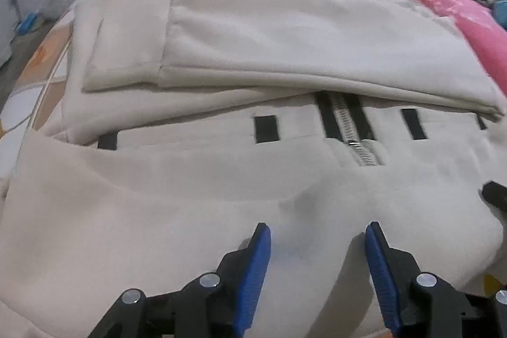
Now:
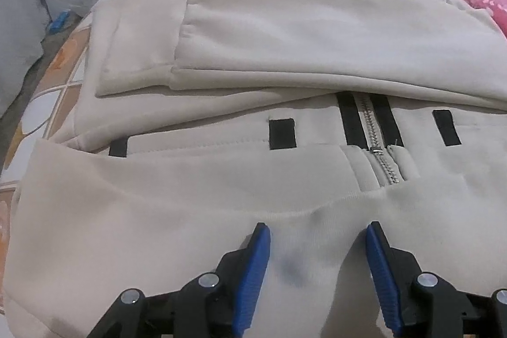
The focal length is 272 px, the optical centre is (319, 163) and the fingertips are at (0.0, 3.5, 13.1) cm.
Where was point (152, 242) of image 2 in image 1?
[146, 235]
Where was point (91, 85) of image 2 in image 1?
[77, 80]
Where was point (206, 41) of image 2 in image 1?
[192, 41]
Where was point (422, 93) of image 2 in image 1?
[394, 93]
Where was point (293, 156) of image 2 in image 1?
[278, 149]
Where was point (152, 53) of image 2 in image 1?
[139, 51]
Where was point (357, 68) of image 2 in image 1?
[335, 70]
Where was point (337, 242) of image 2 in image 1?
[328, 230]
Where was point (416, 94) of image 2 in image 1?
[388, 95]
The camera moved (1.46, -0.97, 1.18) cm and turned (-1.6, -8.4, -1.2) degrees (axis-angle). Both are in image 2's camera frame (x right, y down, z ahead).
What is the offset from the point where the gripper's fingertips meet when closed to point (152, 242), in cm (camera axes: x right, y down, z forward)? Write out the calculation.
In image 1: (146, 235)
Lens distortion: noticeable, but triangulation still works here
Corrected for the turn = (146, 235) rotated by (1.6, 8.4, 1.2) degrees = (197, 219)
Shift in x = 197 - 152 = 45 px
Pixels from centre = 197 - 319 = -122 px
Depth = (focal length * move right - pixels from centre * move ahead) / shift = (272 * 1.46 - (-122) * 1.18) / 45 = (397.12 - (-143.96)) / 45 = 541.08 / 45 = 12.0 cm
Right of the camera: about -8.9 cm
Down from the camera: about 4.2 cm
From the fingertips = (right, down, depth) - fingertips = (-8.9, 4.2, 12.0) - (0.0, 3.5, 13.1) = (-8.9, 0.7, -1.1) cm
Between the fingers? no
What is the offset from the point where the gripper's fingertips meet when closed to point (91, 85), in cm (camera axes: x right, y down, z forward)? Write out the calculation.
In image 1: (77, 80)
Lens distortion: too large to triangulate
Estimated depth: about 14.3 cm
Right of the camera: about -17.0 cm
Down from the camera: about -5.9 cm
From the fingertips = (right, down, depth) - fingertips = (-17.0, -5.9, 14.3) - (0.0, 3.5, 13.1) = (-17.0, -9.4, 1.2) cm
Between the fingers? no
